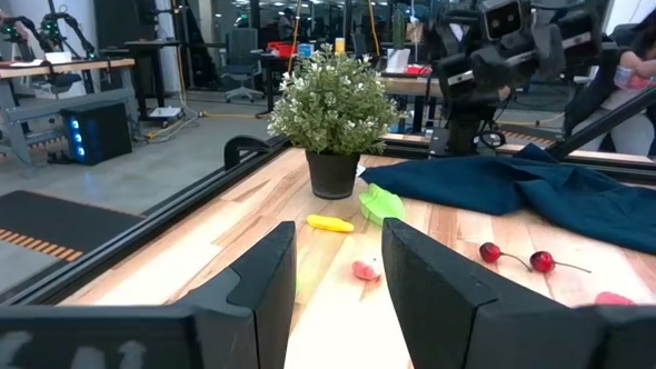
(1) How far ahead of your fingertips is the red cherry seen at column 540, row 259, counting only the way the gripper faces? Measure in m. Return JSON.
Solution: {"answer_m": 0.234}
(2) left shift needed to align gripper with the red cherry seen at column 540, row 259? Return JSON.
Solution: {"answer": false}
